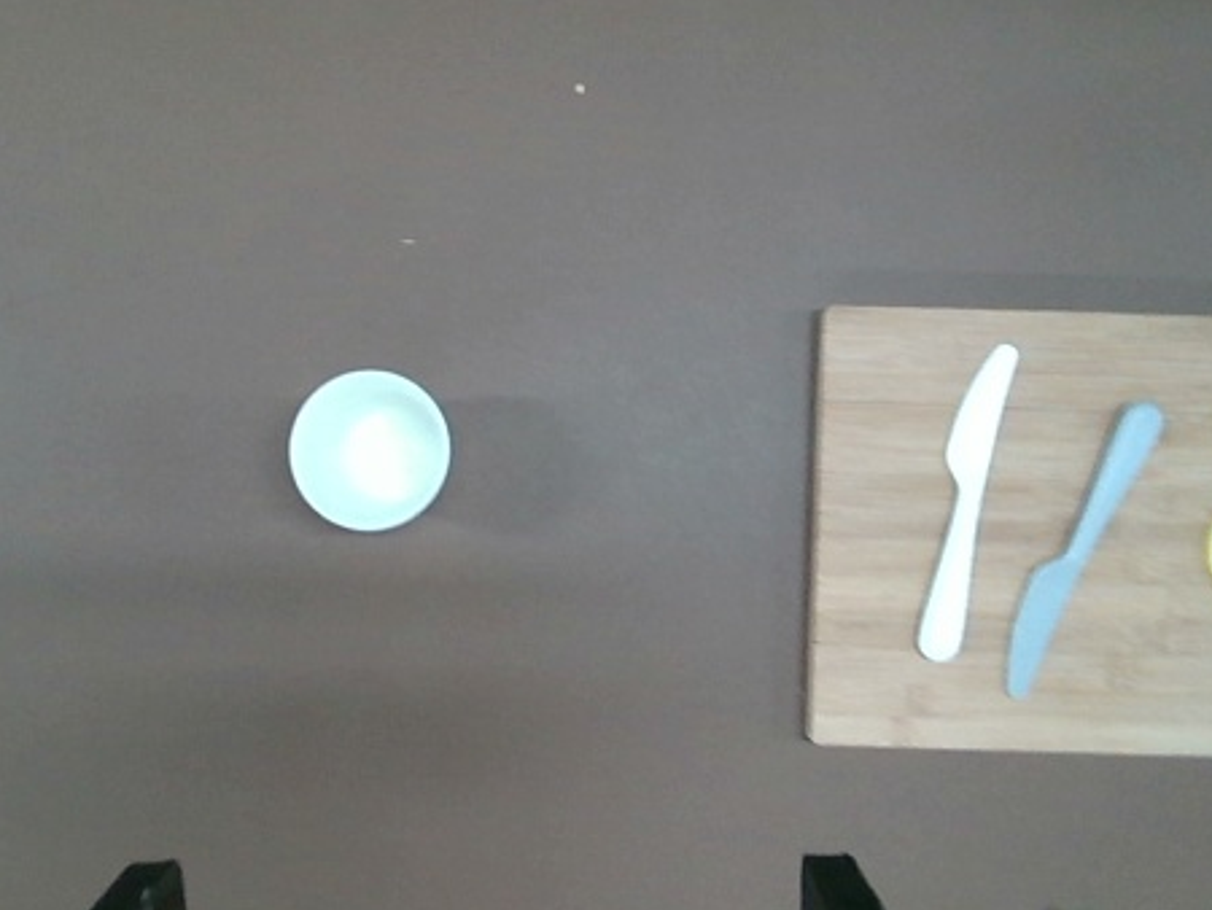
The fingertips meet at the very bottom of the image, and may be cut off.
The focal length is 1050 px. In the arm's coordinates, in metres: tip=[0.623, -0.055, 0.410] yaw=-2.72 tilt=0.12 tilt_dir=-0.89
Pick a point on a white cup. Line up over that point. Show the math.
White cup: pixel (373, 448)
Going straight down, the gripper lands at: (559, 604)
Offset right in the image ≈ -0.092 m
Offset up in the image ≈ 0.086 m
Image right, in the arm's axes = (cos(yaw), sin(yaw)) = (cos(-2.72), sin(-2.72)) = (-0.912, -0.409)
Image up, in the arm's axes = (-sin(yaw), cos(yaw)) = (0.409, -0.912)
Move = offset right * image right + offset up * image up = -0.092 * (-0.912, -0.409) + 0.086 * (0.409, -0.912) = (0.119, -0.041) m
Goal = tip + move = (0.623, -0.055) + (0.119, -0.041) = (0.742, -0.096) m
Length of the move = sqrt(0.119^2 + (-0.041)^2) = 0.126 m
Already lined up (within 0.02 m)? 0.126 >= 0.02, so no
